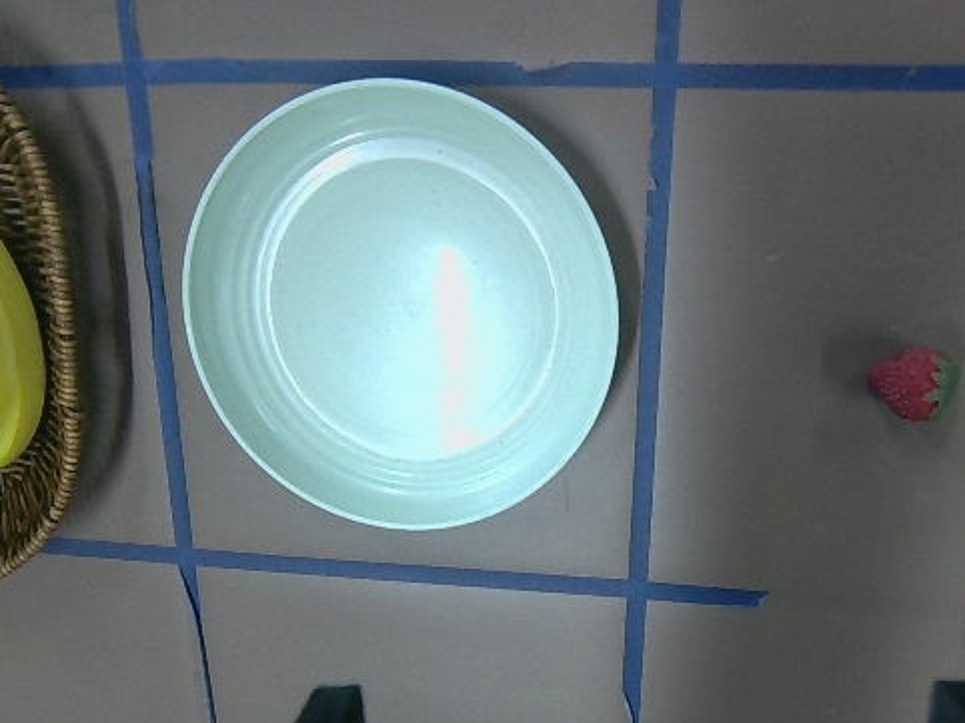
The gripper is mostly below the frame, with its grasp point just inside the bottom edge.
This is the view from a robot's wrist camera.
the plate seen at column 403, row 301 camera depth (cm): 42.6
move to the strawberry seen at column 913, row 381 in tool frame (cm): right 12.5, up 2.9, forward 24.7
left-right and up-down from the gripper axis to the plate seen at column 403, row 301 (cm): left 9.6, up 6.2
